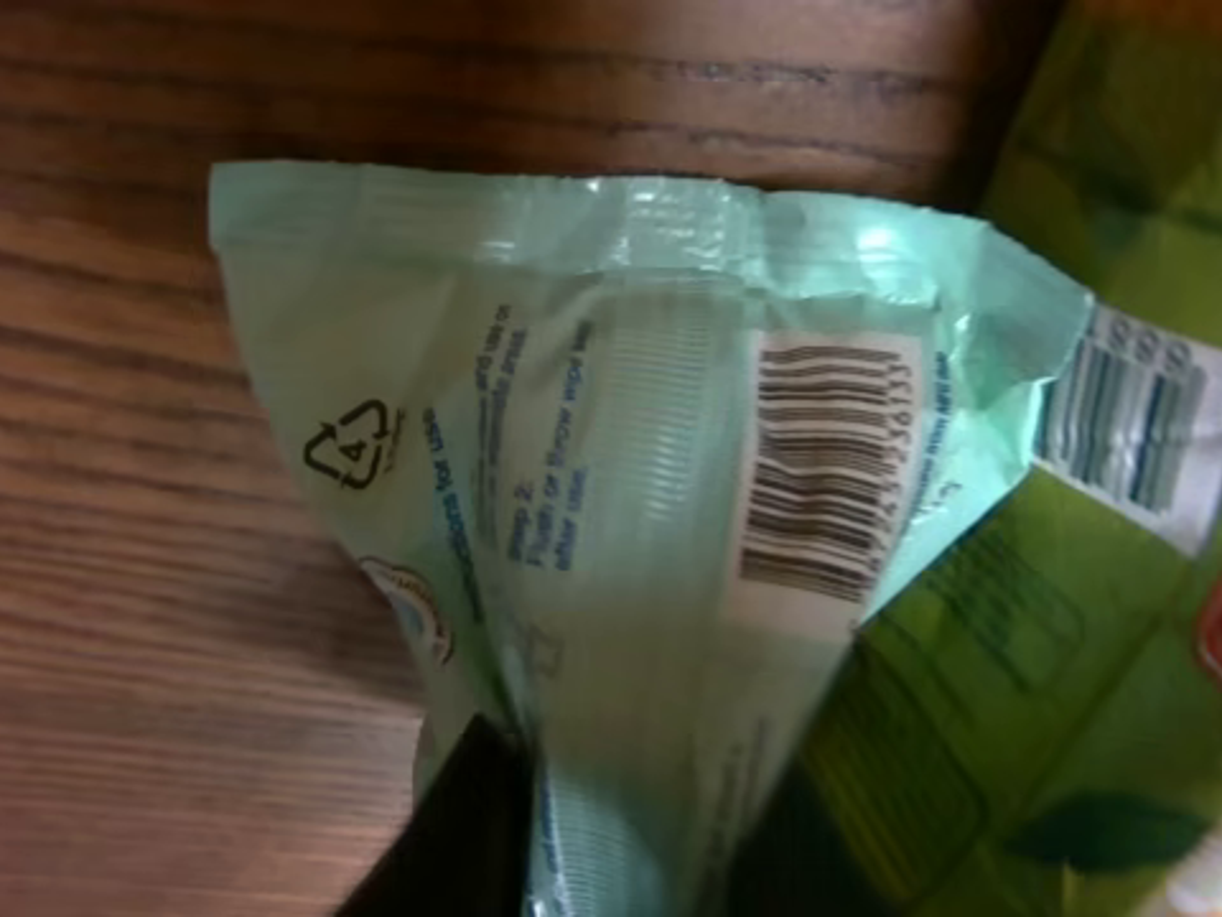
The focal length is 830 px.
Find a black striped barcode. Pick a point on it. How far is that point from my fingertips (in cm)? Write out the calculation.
Where the fingertips would meet: at (591, 754), depth ≈ 9.5 cm
Black striped barcode: at (836, 403), depth ≈ 7.5 cm
Forward = object depth − fingertip depth = 7.5 − 9.5 = -2.0 cm
Right of the fingertips ≈ 2.3 cm
Down from the fingertips ≈ -3.9 cm
Distance = √(forward² + right² + down²) = √((-2.0)² + 2.3² + (-3.9)²) = 4.9 cm
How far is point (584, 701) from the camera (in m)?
0.074
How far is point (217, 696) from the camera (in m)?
0.123
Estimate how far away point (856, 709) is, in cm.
9.4
